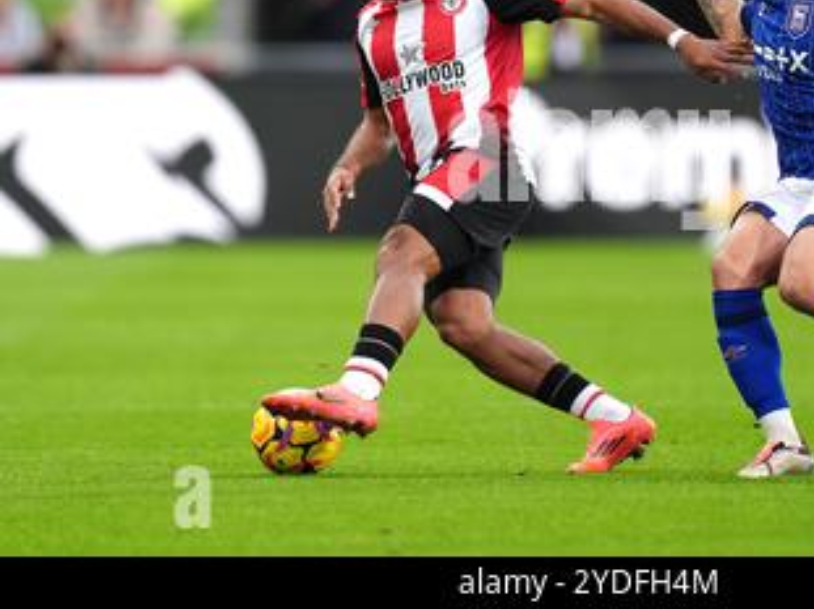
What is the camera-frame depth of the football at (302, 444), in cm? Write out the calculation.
Edges: (251, 429), (339, 452)
True size across the view ≈ 32.6 cm
Size in pixels = √((339 - 251)² + (452 - 429)²) = 91 px
Focal length ≈ 3090 px
Distance = focal length × true size / size in pixels = 3090 × 32.6 / 91 = 1107.0 cm
